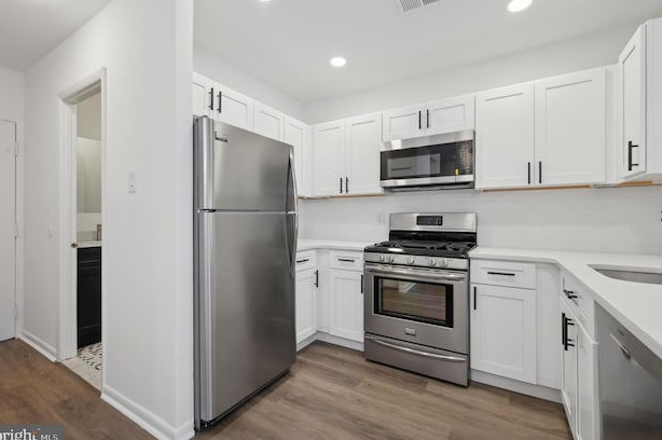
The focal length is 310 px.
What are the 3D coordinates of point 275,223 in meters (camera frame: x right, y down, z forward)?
(-0.39, 0.03, 2.21)

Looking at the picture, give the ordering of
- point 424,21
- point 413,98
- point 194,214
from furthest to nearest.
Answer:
point 413,98 → point 424,21 → point 194,214

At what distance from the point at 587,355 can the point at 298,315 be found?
1.99m

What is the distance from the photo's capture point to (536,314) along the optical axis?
2.09 metres

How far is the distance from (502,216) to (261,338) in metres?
2.25

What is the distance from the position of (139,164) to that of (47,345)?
213 cm

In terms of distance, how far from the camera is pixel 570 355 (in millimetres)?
1684

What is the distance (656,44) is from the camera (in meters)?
1.60

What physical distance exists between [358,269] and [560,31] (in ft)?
8.17

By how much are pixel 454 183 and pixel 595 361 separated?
169 cm

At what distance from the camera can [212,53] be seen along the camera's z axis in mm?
2801

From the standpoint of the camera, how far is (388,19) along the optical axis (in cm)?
228

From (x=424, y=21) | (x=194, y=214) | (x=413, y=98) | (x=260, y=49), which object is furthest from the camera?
(x=413, y=98)

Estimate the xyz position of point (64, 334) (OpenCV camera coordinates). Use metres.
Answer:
(-2.21, 0.95, 2.59)

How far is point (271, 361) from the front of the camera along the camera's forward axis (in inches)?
86.2

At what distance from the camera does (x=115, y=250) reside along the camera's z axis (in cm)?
203

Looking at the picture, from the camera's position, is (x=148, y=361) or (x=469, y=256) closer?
(x=148, y=361)

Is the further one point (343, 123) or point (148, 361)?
point (343, 123)

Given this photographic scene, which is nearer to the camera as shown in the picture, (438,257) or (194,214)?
(194,214)

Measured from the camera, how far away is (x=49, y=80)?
8.93ft

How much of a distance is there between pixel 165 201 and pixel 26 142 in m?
2.55

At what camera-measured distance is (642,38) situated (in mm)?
1644

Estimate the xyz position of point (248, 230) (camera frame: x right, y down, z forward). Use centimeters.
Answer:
(-52, 6, 198)
